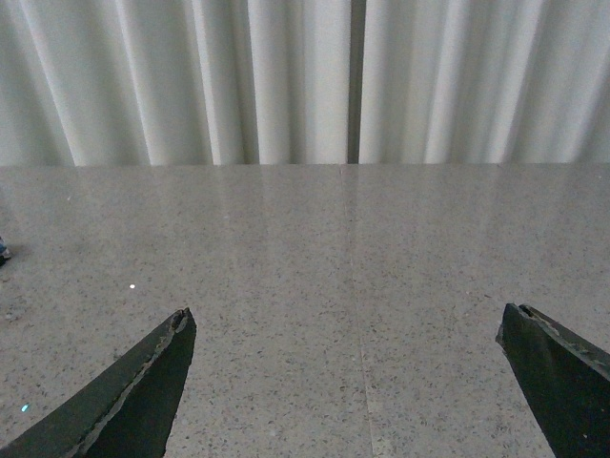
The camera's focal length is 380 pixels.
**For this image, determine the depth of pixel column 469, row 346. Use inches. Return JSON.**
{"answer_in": 12.0}

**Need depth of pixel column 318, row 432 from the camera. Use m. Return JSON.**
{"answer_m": 0.244}

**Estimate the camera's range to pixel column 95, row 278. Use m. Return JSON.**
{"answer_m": 0.389}

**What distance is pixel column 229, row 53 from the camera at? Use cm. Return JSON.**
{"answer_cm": 61.8}

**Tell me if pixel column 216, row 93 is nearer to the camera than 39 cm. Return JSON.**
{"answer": false}

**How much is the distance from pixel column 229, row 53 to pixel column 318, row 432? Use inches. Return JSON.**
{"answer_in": 22.8}

